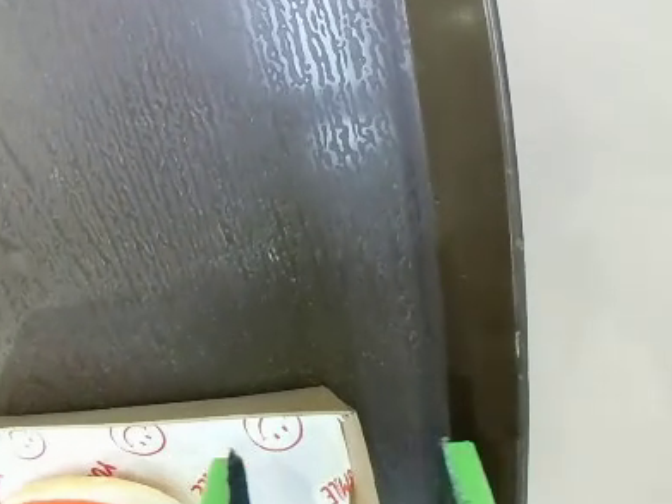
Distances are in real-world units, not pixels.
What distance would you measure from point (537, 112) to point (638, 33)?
3.86 inches

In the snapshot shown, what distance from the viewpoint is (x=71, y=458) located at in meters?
0.16

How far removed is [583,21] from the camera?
380 millimetres

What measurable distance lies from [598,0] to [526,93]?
0.284ft

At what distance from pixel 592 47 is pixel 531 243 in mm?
141

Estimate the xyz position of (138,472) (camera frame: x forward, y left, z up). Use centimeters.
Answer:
(15.8, 5.4, -6.0)

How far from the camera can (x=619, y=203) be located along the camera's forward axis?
0.41 m

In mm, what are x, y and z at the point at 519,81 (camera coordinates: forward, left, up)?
(390, -121, 112)

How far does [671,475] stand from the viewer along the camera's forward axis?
464mm

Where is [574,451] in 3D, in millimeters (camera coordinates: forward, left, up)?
(455, -192, -155)

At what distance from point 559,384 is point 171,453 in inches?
14.02

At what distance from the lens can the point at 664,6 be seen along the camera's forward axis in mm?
376

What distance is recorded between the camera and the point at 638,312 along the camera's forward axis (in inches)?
16.87

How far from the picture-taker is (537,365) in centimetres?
43.7

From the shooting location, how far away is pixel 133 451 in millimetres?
158

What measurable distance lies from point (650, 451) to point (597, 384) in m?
0.09

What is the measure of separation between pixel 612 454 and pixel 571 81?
0.29 metres

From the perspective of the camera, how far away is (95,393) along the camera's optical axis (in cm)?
18.7

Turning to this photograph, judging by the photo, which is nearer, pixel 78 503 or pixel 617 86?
pixel 78 503
